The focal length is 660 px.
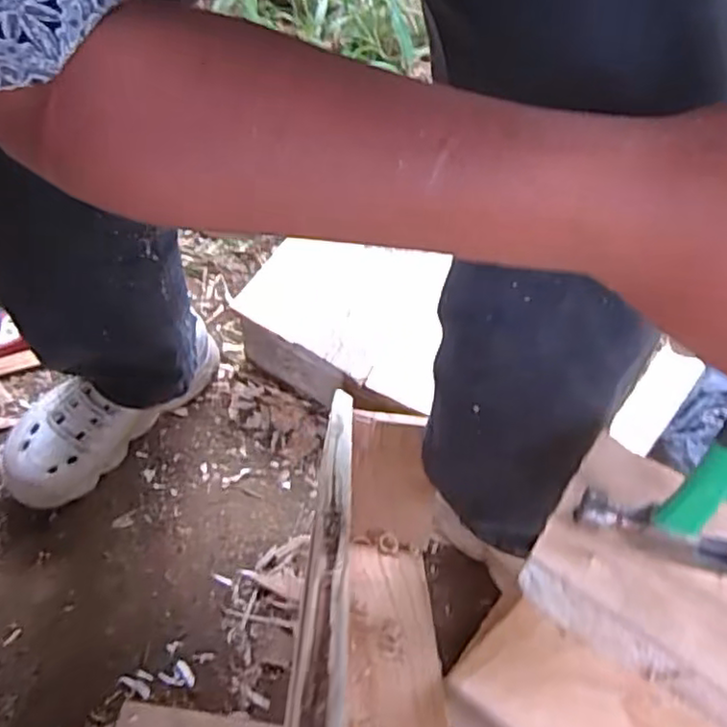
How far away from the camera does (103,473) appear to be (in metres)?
0.71

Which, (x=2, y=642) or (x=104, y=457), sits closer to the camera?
(x=2, y=642)

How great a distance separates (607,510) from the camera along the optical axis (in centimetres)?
39.3

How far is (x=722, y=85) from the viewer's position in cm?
34.6

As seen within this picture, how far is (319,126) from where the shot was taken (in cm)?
21.4

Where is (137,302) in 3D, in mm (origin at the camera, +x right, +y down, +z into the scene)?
(-197, -54, 548)

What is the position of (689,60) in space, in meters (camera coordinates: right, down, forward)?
(0.165, -0.157, 0.341)

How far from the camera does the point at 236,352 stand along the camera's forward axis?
2.745 feet

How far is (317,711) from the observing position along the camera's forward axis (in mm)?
274

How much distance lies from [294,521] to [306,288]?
268 mm

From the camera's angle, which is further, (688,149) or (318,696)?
(318,696)

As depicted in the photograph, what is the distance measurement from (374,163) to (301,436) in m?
0.60

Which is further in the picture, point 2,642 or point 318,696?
point 2,642

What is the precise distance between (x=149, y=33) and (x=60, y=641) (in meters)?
0.60

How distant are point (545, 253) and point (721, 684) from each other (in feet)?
0.93

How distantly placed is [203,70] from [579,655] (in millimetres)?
353

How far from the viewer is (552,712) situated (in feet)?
1.51

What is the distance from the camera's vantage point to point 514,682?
0.47 metres

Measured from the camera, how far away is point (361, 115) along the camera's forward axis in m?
0.21

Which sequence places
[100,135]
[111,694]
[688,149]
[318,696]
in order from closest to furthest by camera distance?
[688,149]
[100,135]
[318,696]
[111,694]

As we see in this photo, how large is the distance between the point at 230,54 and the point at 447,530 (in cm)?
60.6

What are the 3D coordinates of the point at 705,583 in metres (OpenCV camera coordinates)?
(0.193, 0.124, 0.402)

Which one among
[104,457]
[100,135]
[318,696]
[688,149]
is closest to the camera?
[688,149]
